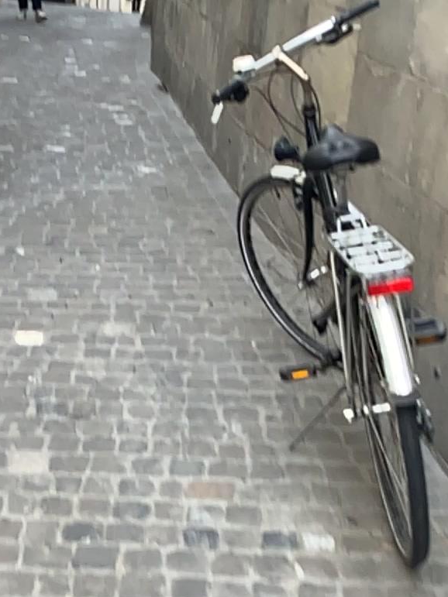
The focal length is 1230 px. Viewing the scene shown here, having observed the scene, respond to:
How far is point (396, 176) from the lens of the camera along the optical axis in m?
3.75

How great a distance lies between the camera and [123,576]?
2.71 m

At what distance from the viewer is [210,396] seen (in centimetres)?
366

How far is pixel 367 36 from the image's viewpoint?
408cm

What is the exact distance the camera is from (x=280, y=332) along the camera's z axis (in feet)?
13.6

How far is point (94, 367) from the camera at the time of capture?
12.6ft

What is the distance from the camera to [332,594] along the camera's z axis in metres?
2.69

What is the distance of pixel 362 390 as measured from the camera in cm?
314

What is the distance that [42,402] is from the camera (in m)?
3.56
